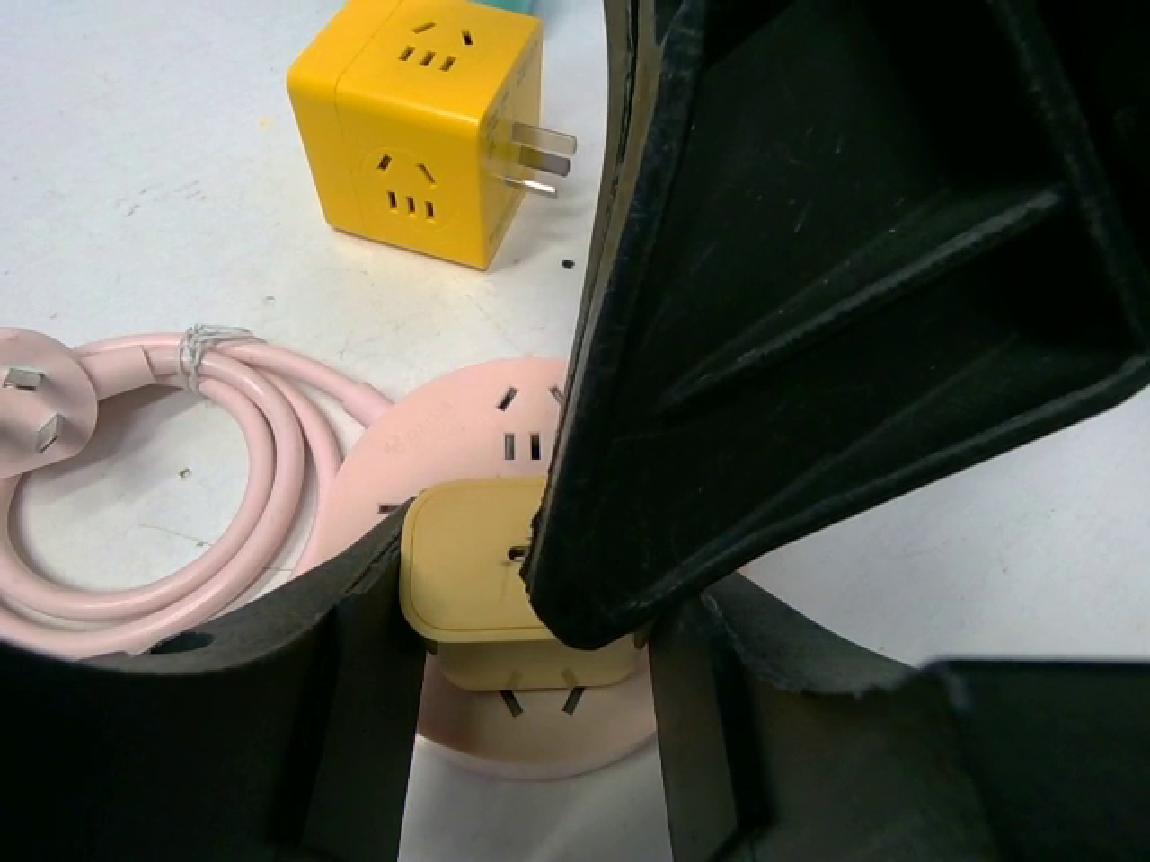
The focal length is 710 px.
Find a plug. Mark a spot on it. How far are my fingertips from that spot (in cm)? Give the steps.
Where the fingertips would meet: at (544, 519), depth ≈ 14.9 cm
Plug: at (414, 94), depth ≈ 19.4 cm
Ahead = object depth - fingertip depth = 19.4 - 14.9 = 4.5 cm
Right of the fingertips ≈ -3.8 cm
Down from the fingertips ≈ -11.2 cm
Straight-line distance = sqrt(ahead^2 + right^2 + down^2) = sqrt(4.5^2 + (-3.8)^2 + (-11.2)^2) = 12.7 cm
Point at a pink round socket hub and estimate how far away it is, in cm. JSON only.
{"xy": [486, 421], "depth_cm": 17.6}
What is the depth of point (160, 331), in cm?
21.7
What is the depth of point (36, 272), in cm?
22.5
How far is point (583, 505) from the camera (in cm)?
8.6
